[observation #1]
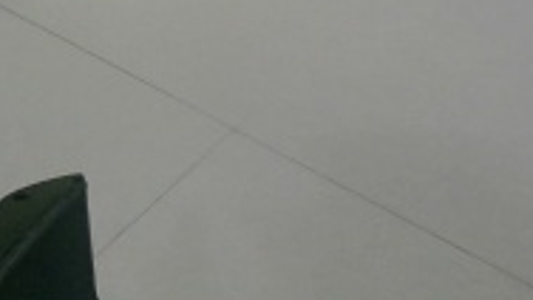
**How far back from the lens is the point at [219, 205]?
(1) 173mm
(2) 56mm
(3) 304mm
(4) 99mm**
1

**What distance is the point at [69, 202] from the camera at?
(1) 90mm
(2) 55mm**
1

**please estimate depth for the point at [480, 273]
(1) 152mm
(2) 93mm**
1

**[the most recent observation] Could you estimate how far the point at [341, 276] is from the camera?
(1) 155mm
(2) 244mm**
1

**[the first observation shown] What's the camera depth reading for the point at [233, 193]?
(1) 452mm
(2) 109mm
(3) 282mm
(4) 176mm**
4

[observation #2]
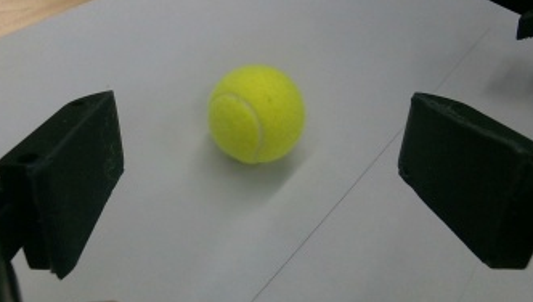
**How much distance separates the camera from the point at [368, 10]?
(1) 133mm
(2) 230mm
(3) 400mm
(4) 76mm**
3

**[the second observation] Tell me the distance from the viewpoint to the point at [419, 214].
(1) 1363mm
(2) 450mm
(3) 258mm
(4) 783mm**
3

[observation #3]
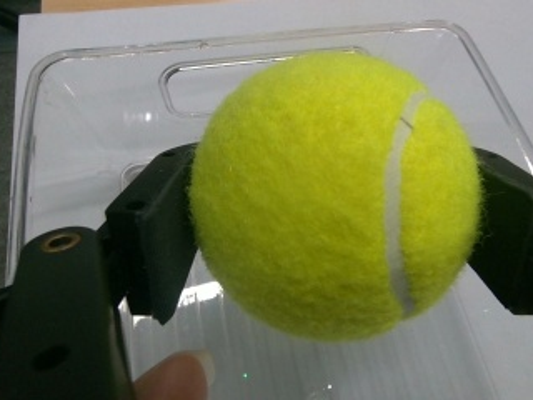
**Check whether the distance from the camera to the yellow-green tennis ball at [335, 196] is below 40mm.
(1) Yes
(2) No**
2

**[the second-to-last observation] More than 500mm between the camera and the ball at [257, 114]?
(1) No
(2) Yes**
1

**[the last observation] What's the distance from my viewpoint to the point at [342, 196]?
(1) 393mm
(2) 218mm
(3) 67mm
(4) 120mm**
3

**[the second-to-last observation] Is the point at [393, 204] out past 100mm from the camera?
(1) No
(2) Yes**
2

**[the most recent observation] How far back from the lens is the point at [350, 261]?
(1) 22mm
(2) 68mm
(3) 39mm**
2

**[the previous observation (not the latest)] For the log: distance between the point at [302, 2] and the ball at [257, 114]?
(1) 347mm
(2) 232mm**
2

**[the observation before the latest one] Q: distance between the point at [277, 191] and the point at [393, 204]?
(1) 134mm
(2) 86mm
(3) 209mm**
2

